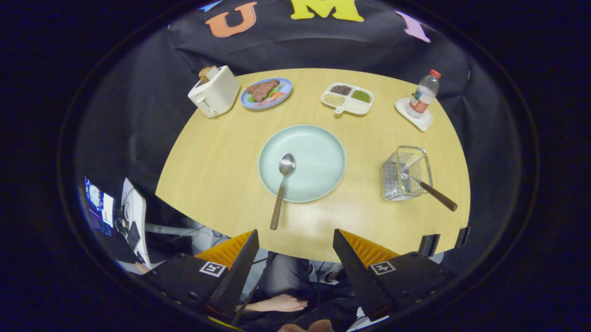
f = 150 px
range to the spot at [297, 104] (cm): 44.4
the spot at [276, 256] depth from viewpoint (cm): 48.6
the spot at [229, 72] behind the spot at [387, 211] (depth) (cm): 14.7
depth of the spot at [281, 119] (cm): 42.3
sensor-to-spot at [280, 117] distance (cm): 42.8
the spot at [292, 73] depth (from camera) (cm): 56.9
